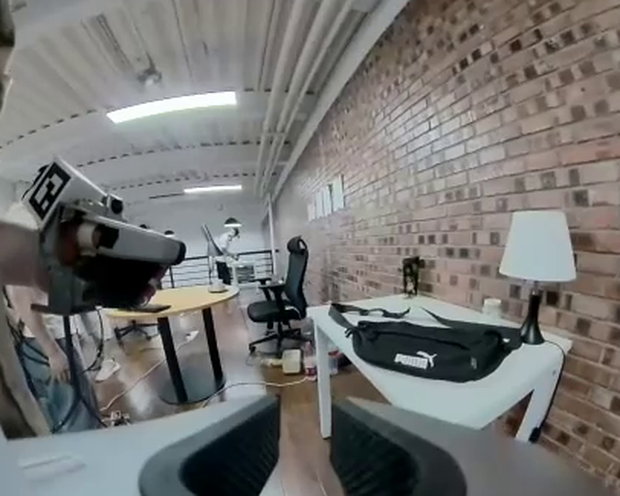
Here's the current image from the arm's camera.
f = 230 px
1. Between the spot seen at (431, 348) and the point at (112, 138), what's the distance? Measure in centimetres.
485 centimeters
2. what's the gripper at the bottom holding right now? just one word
nothing
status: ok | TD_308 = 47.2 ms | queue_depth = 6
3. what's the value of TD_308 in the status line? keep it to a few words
47.2 ms
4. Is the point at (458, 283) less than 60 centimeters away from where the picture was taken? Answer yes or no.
no
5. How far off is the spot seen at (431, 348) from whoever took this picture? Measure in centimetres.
46 centimeters
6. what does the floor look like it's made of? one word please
wood
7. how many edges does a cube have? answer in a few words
twelve edges
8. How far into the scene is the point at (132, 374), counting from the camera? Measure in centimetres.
169 centimeters
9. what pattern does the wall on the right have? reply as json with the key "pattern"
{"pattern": "brick"}
